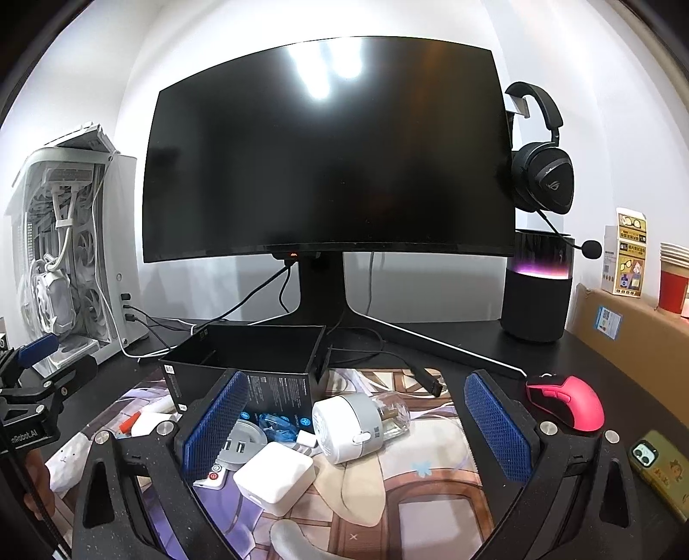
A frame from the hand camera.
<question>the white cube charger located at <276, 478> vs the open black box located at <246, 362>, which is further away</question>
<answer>the open black box</answer>
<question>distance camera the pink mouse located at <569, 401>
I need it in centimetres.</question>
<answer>approx. 20.2 centimetres</answer>
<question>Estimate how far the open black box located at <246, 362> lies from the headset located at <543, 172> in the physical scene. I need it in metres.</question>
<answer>approx. 0.473 metres</answer>
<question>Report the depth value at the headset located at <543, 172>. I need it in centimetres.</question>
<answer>approx. 23.9 centimetres</answer>
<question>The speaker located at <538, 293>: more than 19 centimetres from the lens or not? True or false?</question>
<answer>true</answer>
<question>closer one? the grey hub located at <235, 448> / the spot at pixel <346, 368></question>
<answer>the grey hub located at <235, 448></answer>
